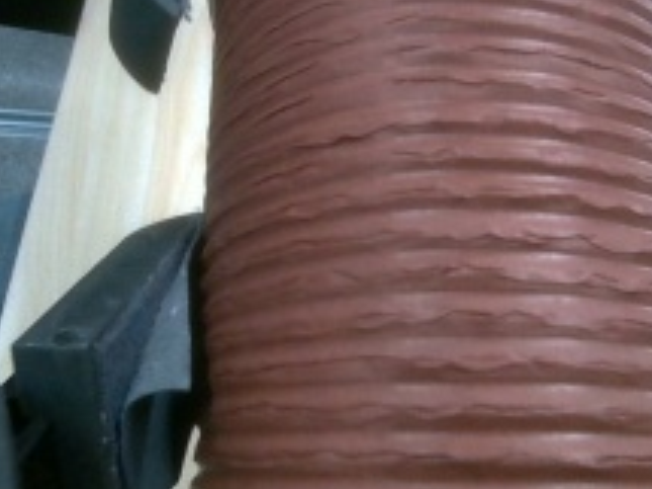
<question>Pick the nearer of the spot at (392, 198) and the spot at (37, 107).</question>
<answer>the spot at (392, 198)</answer>
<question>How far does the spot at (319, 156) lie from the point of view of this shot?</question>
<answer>2.7 in</answer>
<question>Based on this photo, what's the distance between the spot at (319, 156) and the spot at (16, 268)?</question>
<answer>8.2 in</answer>
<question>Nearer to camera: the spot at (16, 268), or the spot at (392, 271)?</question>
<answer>the spot at (392, 271)</answer>
